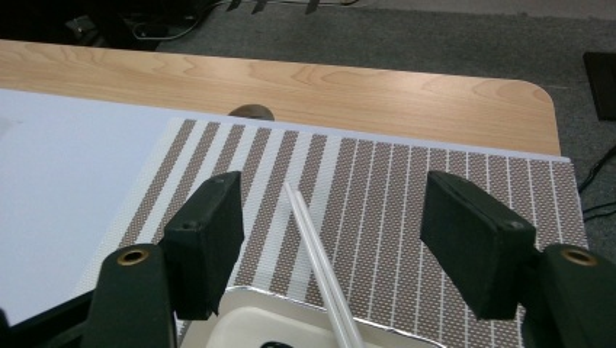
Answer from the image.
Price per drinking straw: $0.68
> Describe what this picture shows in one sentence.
Two black gripper fingers reach over a table with a brown-and-white striped mat, where a long, thin, whitish stick-like item rests over the edge of a pale container.
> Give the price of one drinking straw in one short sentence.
One drinking straw costs $0.68.
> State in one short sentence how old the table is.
The photo can't show how old the table is.
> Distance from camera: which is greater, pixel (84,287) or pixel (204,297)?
Pixel (84,287).
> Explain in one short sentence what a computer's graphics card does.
A graphics card processes and renders the images shown on a computer's display.
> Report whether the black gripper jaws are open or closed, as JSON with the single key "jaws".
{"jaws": "open"}
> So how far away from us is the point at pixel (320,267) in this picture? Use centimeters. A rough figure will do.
18 cm.
